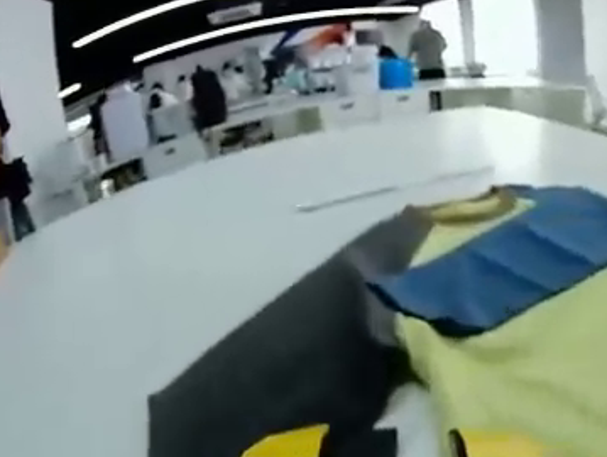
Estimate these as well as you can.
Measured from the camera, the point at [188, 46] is 212 in away.
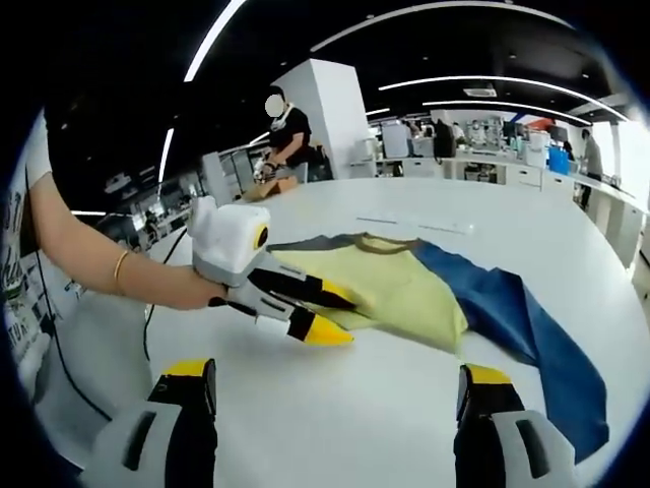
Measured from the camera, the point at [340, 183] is 46 in away.
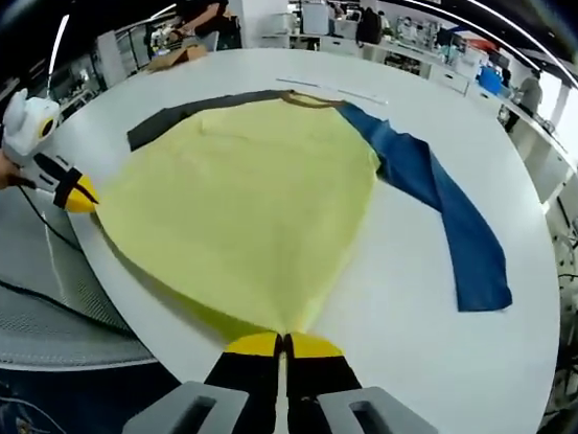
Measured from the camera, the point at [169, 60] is 35 in away.
